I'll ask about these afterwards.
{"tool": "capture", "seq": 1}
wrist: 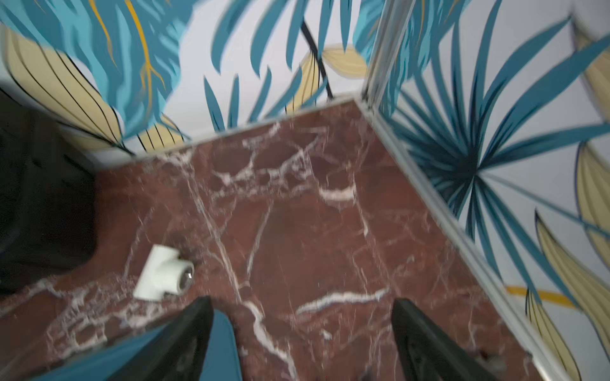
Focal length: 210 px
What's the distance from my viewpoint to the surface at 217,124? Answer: about 44.5 centimetres
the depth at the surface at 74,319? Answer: about 28.3 centimetres
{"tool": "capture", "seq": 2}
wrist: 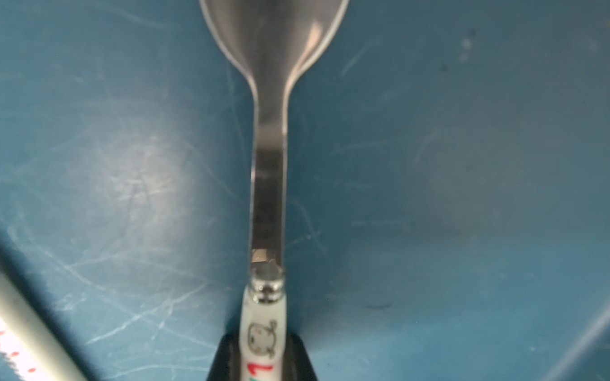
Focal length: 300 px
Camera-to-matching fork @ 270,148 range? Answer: about 5.9 centimetres
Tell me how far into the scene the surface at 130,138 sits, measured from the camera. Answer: about 5.6 centimetres
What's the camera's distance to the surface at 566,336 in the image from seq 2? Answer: about 10.7 centimetres
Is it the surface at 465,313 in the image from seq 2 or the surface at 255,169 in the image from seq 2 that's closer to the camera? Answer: the surface at 255,169 in the image from seq 2
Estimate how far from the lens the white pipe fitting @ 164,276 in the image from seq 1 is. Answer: about 27.4 centimetres
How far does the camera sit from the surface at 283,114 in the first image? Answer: about 47.0 centimetres
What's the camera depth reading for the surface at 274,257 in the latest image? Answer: about 7.0 centimetres
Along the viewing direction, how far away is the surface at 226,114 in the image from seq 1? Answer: about 43.6 centimetres
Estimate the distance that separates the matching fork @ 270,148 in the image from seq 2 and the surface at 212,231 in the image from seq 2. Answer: about 2.6 centimetres
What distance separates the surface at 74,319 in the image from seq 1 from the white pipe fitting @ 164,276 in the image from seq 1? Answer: about 13.9 centimetres
